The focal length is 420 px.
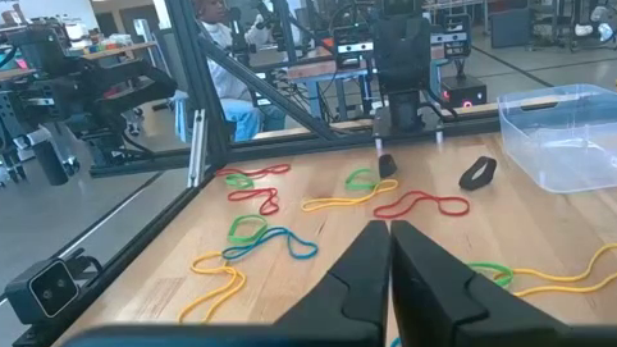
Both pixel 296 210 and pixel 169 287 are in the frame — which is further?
pixel 296 210

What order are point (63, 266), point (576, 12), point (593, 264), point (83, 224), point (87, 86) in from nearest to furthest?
point (593, 264) < point (63, 266) < point (87, 86) < point (83, 224) < point (576, 12)

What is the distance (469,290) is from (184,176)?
2.606 feet

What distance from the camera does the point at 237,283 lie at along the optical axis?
43.3 centimetres

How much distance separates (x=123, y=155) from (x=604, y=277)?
0.842 m

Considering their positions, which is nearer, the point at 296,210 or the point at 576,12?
the point at 296,210

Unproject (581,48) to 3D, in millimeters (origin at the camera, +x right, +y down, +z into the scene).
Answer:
(2979, -1371, 4265)

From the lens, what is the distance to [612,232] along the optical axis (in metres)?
0.379

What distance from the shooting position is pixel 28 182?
4137 mm

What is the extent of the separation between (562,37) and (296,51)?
3.519 metres

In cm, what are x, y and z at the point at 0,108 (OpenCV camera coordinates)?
(-47.3, -10.1, 68.5)

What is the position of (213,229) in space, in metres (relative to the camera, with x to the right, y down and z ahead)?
(-0.124, 0.074, 0.559)

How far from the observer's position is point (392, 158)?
0.635m

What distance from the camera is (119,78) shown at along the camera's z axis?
2.854 ft

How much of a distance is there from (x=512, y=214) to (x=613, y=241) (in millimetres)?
101

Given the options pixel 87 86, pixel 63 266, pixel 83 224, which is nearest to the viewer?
pixel 63 266

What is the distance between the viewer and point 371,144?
75.3cm

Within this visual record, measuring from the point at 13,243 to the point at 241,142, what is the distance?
105.91 inches

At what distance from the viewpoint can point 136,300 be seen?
0.441 metres

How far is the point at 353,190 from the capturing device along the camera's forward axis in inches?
23.26

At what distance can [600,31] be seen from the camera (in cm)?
420.6

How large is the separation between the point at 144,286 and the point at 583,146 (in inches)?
19.99

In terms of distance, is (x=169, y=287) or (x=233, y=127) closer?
(x=169, y=287)
